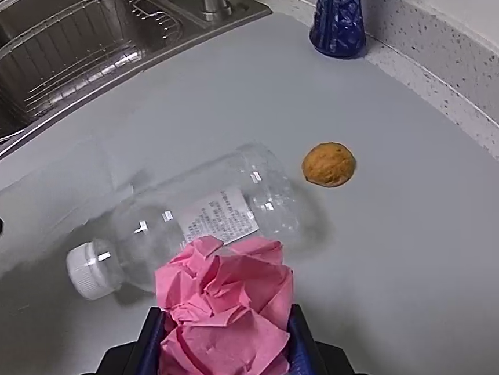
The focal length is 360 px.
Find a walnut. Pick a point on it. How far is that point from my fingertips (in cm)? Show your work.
Where the fingertips would meet: at (225, 327), depth ≈ 12.9 cm
Walnut: at (330, 163), depth ≈ 22.2 cm
Ahead = object depth - fingertip depth = 22.2 - 12.9 = 9.3 cm
Right of the fingertips ≈ 6.9 cm
Down from the fingertips ≈ -7.9 cm
Straight-line distance = sqrt(ahead^2 + right^2 + down^2) = sqrt(9.3^2 + 6.9^2 + (-7.9)^2) = 14.0 cm
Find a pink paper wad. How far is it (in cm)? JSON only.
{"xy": [226, 302], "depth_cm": 11.0}
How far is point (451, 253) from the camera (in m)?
0.190
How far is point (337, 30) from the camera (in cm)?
27.2
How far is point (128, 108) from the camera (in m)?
0.307
